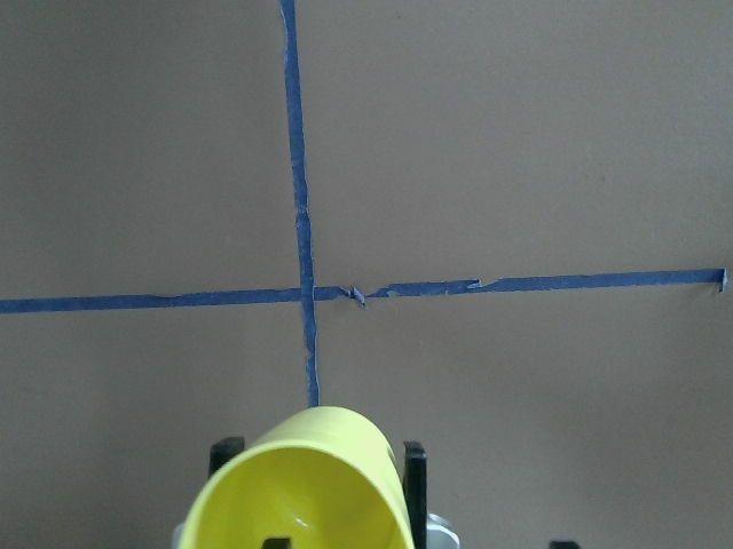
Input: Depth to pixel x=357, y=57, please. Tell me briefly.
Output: 0.359 metres, roughly.
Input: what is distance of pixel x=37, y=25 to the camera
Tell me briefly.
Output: The depth is 0.351 metres.
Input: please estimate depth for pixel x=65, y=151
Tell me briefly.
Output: Close to 0.364 metres.
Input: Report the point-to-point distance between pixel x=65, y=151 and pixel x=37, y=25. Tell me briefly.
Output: 0.083 metres
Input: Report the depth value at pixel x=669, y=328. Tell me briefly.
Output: Roughly 0.394 metres from the viewpoint.
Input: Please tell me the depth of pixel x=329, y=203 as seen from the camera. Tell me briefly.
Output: Looks like 0.373 metres.
